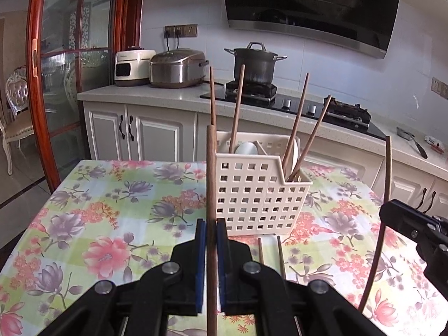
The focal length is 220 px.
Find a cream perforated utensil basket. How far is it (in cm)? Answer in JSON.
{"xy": [256, 202], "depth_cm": 30.3}
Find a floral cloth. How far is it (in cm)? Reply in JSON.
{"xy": [115, 219], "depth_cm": 35.1}
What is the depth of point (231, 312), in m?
0.068
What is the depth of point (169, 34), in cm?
127.0
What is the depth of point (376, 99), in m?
0.955
